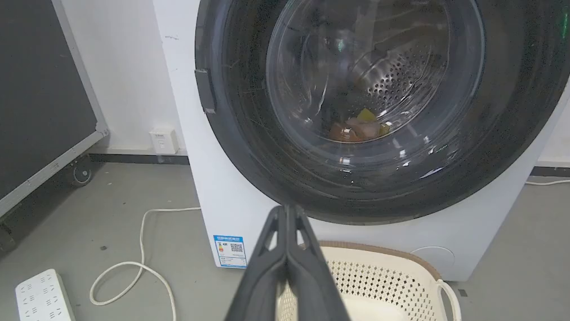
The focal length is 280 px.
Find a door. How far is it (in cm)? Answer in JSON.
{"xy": [248, 141], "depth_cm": 45.0}
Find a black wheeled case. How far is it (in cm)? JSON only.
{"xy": [5, 113], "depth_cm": 72.5}
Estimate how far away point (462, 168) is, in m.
0.433
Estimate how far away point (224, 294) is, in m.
0.670
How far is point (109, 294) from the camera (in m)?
0.683
